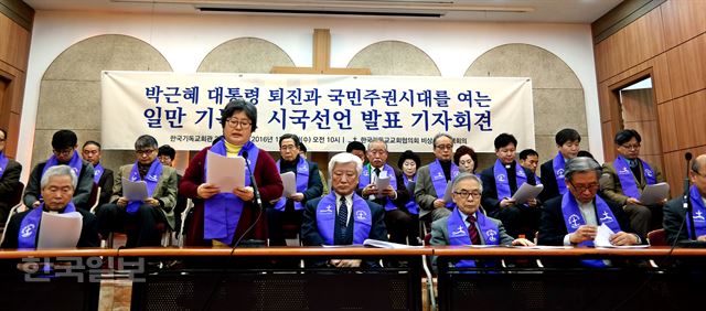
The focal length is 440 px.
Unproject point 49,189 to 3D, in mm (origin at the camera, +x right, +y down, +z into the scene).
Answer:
(-1478, 164, 2146)

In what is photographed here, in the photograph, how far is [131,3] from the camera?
5055 mm

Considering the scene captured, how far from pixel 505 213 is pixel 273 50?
3.29 m

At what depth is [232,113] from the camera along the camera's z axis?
82.6 inches

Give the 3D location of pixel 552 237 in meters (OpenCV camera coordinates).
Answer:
(1.01, 0.42, 2.24)

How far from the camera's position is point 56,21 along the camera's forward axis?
16.8 ft

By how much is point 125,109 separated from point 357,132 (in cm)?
248

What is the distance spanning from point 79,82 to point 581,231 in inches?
206

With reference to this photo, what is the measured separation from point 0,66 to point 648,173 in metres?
6.31

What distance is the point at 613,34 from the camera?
17.0ft

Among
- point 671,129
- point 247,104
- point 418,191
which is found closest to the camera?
point 247,104

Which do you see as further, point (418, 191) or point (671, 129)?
point (671, 129)

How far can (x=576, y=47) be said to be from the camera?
549cm

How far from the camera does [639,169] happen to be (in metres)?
3.71

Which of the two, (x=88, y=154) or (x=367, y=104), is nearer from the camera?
(x=88, y=154)

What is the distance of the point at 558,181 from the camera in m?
3.81

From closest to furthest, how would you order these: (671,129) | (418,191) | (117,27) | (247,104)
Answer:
1. (247,104)
2. (418,191)
3. (671,129)
4. (117,27)

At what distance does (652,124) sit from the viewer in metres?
4.96

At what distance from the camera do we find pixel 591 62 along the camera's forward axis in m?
5.48

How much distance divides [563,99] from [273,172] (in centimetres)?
436

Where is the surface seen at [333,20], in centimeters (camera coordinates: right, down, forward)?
(-24, -165, 538)

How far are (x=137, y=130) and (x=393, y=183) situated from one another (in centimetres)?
281

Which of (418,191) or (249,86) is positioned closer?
(418,191)
